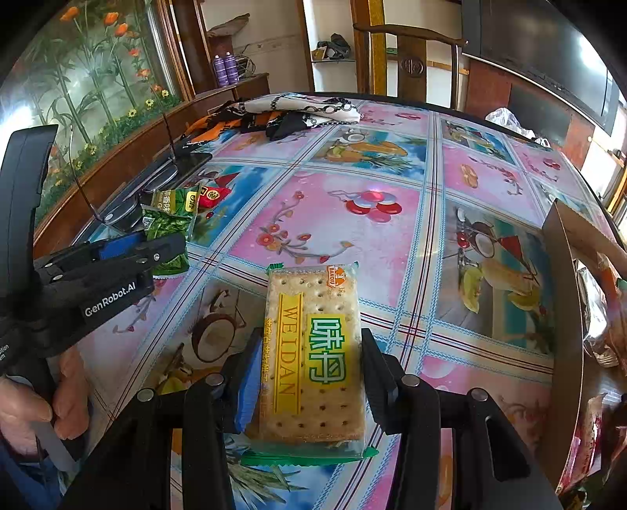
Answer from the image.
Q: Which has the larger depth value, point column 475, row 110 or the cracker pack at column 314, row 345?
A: Point column 475, row 110 is more distant.
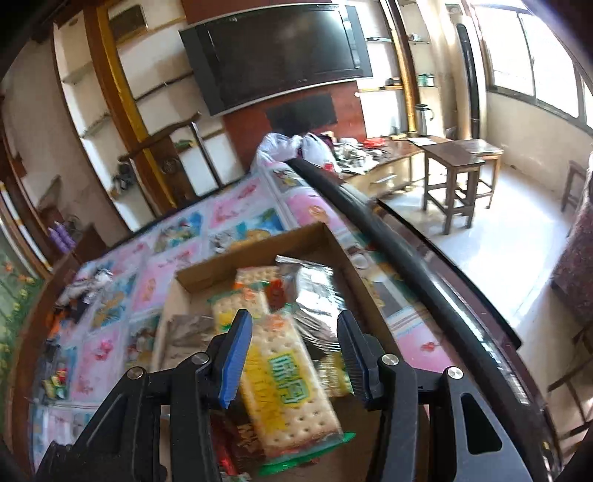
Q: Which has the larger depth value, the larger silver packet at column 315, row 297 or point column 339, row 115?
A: Point column 339, row 115 is more distant.
